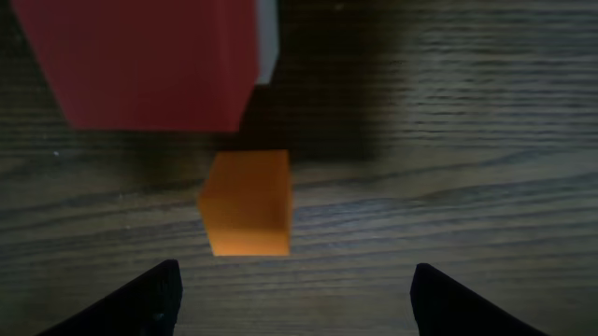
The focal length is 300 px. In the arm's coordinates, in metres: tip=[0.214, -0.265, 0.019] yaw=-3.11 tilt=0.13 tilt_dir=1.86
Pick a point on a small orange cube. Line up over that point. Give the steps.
Small orange cube: at (248, 203)
Where the gripper would land: (295, 211)
Offset right in the picture ≈ -0.013 m
Offset up in the picture ≈ 0.025 m
Picture right, in the arm's axes = (cos(yaw), sin(yaw)) = (cos(-3.11), sin(-3.11)) = (-1.000, -0.032)
Picture up, in the arm's axes = (-sin(yaw), cos(yaw)) = (0.032, -1.000)
Move = offset right · picture right + offset up · picture up = -0.013 · (-1.000, -0.032) + 0.025 · (0.032, -1.000) = (0.014, -0.025) m
Goal = tip + move = (0.214, -0.265) + (0.014, -0.025) = (0.228, -0.290) m
Distance to move = √(0.014² + (-0.025)²) = 0.029 m
Lined up before the move (within 0.02 m)? 0.029 ≥ 0.02, so no
